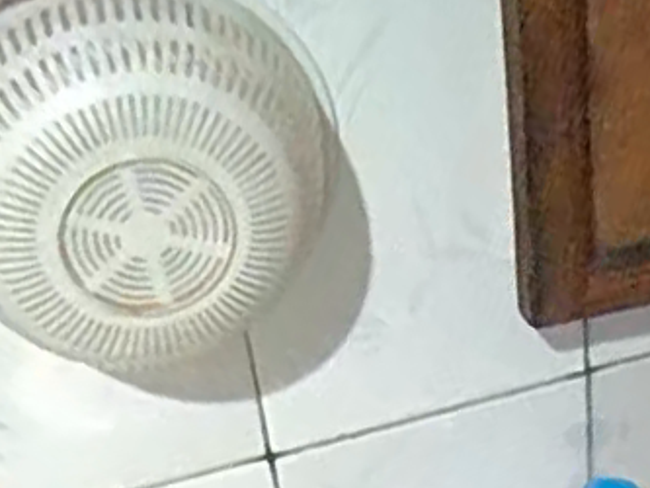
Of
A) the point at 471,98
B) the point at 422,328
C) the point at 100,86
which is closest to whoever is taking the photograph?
the point at 100,86

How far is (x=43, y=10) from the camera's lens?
1.648ft

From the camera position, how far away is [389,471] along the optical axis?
68.9cm

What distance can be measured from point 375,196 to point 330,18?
103 millimetres

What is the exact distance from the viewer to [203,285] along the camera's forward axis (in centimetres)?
51.7

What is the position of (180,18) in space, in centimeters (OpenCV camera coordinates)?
(-6.3, -9.9, 50.2)

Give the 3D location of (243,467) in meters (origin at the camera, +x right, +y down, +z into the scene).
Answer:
(-0.047, 0.130, 0.666)

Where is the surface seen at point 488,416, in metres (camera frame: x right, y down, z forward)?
(0.100, 0.105, 0.682)

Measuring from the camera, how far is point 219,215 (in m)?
0.50

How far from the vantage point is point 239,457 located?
661mm

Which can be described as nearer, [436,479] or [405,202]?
[405,202]

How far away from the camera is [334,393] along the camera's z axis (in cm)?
65.2

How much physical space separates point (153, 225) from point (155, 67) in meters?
0.07

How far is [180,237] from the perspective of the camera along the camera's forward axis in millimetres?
504

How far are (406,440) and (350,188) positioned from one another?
0.17m

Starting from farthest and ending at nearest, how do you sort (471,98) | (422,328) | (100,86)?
(422,328), (471,98), (100,86)

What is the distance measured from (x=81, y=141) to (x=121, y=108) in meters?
0.02

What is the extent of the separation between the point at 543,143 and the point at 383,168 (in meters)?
0.09

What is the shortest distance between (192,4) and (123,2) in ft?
0.10

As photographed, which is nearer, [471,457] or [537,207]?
[537,207]

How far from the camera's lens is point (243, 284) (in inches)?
20.49

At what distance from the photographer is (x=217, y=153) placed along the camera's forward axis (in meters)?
0.49

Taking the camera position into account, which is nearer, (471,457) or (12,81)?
(12,81)
